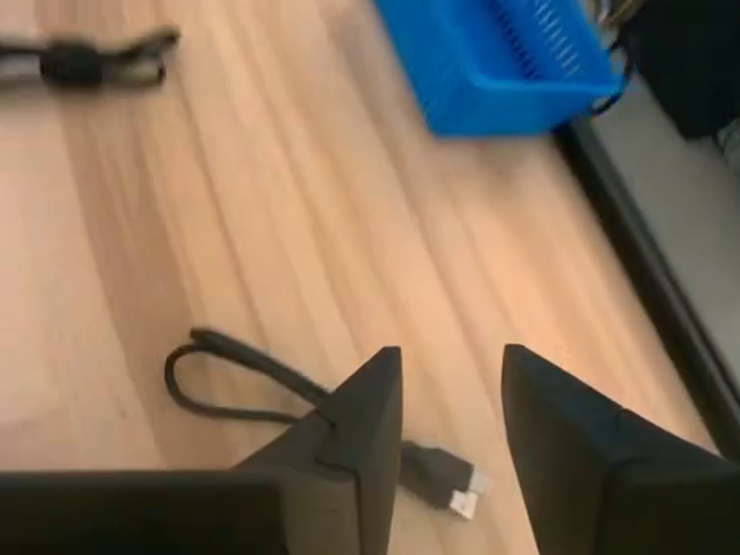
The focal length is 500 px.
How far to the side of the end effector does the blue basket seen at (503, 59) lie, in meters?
right by 0.053 metres
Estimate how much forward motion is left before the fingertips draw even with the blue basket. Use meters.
around 0.276 metres
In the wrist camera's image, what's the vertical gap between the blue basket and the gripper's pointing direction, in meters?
up by 0.077 metres
